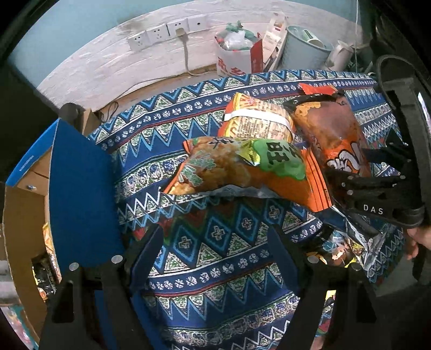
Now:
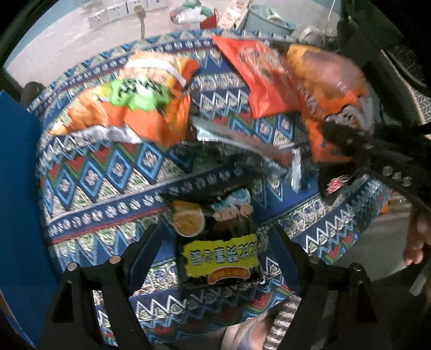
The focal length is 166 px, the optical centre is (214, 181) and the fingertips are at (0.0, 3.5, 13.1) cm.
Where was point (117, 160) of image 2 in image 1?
[244, 215]
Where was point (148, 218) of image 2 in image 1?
[276, 263]
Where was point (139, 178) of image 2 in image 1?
[266, 230]
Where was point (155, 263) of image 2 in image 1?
[278, 297]
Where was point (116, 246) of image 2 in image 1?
[245, 292]
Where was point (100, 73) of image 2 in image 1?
[194, 112]
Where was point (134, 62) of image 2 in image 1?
[250, 111]
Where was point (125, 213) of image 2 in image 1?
[255, 262]
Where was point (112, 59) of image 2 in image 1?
[204, 96]
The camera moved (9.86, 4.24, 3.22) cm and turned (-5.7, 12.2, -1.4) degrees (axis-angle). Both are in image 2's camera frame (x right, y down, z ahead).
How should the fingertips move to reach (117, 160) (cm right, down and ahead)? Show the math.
In image 1: (244, 215)
Lens distortion: too large to triangulate
Estimated depth ≈ 15.6 cm
Right of the camera ≈ -10.5 cm
Down from the camera ≈ -2.2 cm
From the fingertips = (right, down, depth) - fingertips = (-10.5, -2.2, 15.6) - (0.0, 3.5, 13.1) = (-10.5, -5.7, 2.5) cm
Between the fingers? no
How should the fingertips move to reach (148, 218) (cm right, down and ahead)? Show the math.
In image 1: (276, 263)
Lens distortion: too large to triangulate
Estimated depth ≈ 15.4 cm
Right of the camera ≈ -6.6 cm
Down from the camera ≈ 3.8 cm
From the fingertips = (right, down, depth) - fingertips = (-6.6, 3.8, 15.4) - (0.0, 3.5, 13.1) = (-6.6, 0.3, 2.3) cm
Between the fingers? no
